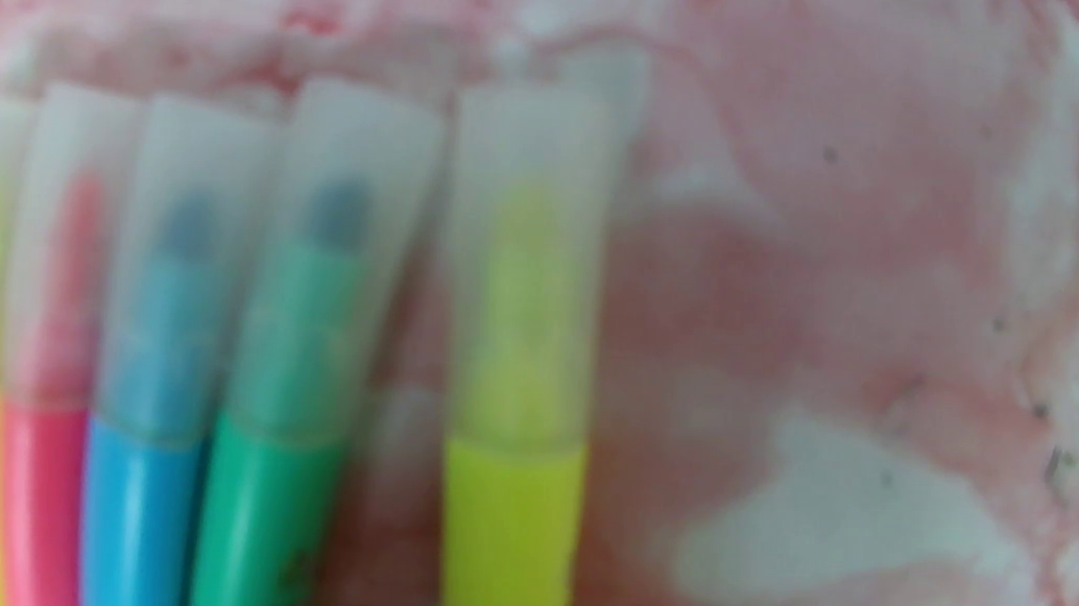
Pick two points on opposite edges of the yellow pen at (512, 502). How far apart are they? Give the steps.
Actual span: about 1.5 cm
Opposite edges: (446, 496), (580, 510)
Span in pixels = sqrt((580 - 446)^2 + (510 - 496)^2) = 135 px
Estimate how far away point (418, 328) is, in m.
0.078
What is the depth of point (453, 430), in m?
0.075
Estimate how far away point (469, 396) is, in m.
0.073
